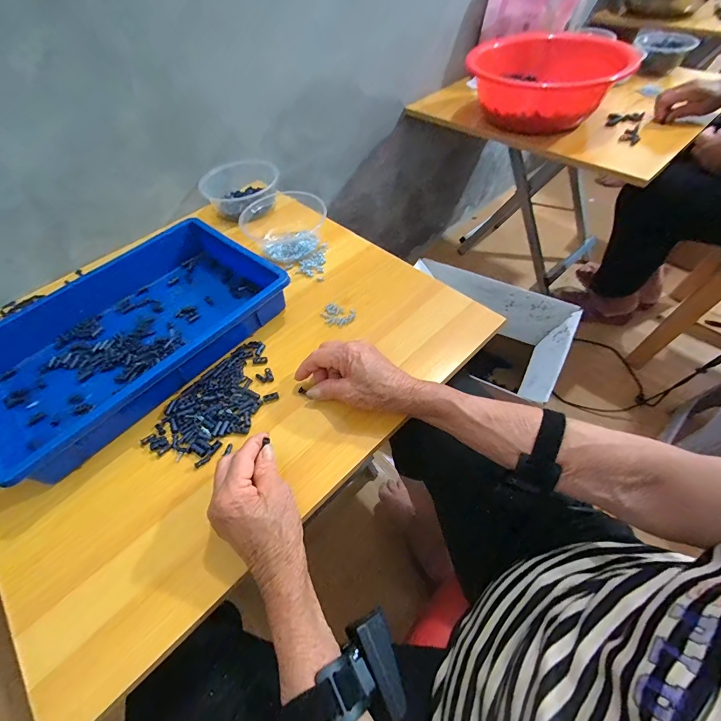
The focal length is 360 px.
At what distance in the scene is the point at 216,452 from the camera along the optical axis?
40.0 centimetres

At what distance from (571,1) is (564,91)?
1.427ft

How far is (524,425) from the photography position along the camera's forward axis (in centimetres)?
34.0

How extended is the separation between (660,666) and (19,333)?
0.734 m

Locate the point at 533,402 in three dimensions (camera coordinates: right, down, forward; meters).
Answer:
(0.319, 0.078, 0.664)

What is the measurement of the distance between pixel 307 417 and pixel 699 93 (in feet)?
3.329

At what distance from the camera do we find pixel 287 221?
0.645 meters

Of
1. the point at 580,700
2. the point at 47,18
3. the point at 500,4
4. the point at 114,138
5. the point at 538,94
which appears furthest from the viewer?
the point at 500,4

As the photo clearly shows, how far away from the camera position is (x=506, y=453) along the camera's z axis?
13.65 inches

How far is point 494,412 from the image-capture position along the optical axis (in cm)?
35.6

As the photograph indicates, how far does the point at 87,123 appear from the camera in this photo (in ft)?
1.834

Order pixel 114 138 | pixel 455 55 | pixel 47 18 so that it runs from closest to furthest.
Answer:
pixel 47 18 < pixel 114 138 < pixel 455 55

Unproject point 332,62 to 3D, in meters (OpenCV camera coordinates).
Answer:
(-0.073, -0.783, 0.950)

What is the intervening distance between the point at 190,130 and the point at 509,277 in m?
1.042

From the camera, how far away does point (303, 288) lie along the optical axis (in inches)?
21.87

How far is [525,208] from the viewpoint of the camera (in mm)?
1030

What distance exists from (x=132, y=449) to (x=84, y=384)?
0.426ft

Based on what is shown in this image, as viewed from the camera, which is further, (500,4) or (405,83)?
(405,83)

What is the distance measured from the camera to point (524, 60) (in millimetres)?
847

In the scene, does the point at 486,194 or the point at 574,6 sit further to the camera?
the point at 486,194

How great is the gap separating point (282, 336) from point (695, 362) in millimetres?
1124

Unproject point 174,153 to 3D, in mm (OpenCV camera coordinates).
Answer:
(-341, -379, 662)

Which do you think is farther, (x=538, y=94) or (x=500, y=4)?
(x=500, y=4)
